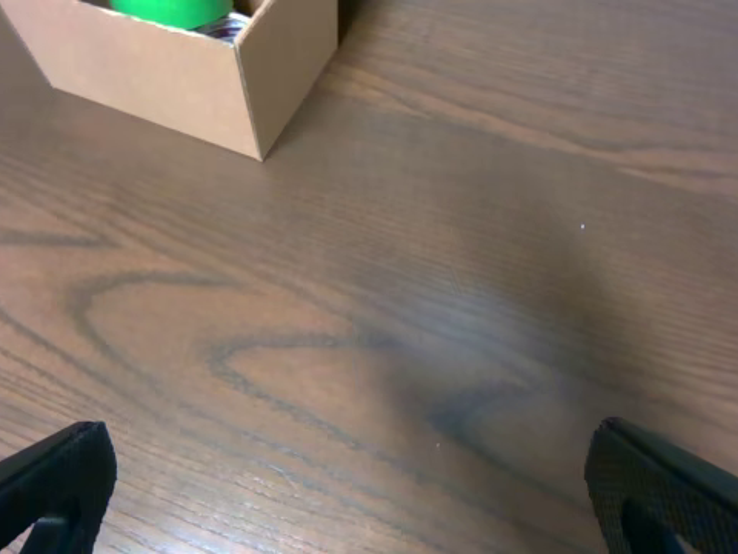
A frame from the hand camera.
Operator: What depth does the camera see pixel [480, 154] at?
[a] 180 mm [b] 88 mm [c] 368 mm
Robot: [c] 368 mm
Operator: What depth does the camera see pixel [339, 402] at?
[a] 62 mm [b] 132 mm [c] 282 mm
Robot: [c] 282 mm
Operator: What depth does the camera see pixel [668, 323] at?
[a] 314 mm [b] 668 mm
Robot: [a] 314 mm
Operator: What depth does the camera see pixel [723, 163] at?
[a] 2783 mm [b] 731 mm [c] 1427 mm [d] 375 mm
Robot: [d] 375 mm
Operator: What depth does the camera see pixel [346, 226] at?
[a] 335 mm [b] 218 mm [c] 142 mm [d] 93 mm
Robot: [a] 335 mm
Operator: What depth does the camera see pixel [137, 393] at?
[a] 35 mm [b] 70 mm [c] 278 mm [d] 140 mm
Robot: [c] 278 mm
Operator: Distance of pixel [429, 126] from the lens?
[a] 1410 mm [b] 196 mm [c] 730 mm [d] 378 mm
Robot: [d] 378 mm
